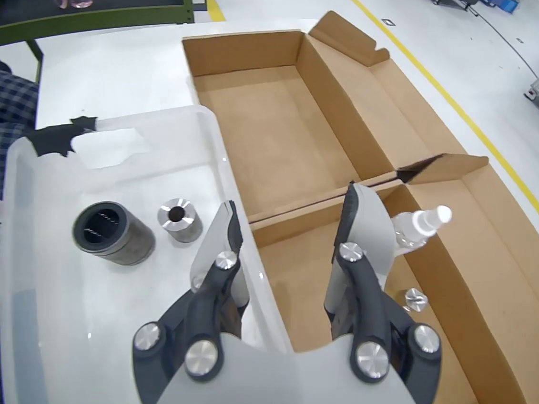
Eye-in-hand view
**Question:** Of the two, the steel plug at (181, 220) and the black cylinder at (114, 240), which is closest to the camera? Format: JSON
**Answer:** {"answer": "black cylinder"}

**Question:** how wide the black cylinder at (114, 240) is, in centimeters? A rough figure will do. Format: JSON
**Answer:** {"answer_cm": 5}

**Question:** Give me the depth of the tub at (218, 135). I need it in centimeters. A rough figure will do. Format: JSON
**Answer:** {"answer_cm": 25}

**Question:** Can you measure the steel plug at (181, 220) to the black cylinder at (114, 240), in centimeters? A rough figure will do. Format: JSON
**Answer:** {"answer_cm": 6}

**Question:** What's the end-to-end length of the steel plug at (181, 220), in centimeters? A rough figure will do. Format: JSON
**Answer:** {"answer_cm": 6}

